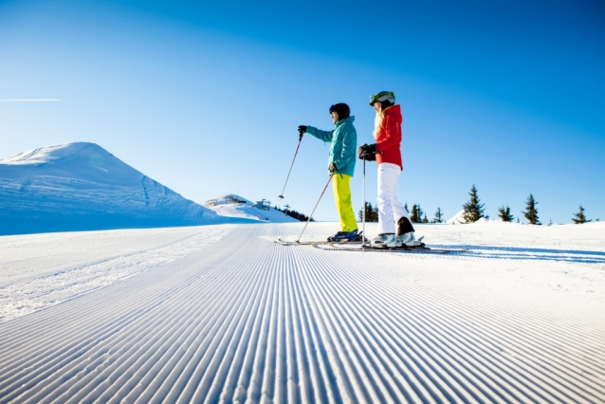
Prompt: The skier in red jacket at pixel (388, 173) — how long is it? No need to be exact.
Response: 1.7 meters

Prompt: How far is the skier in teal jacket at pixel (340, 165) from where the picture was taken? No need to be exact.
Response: 3.9 meters

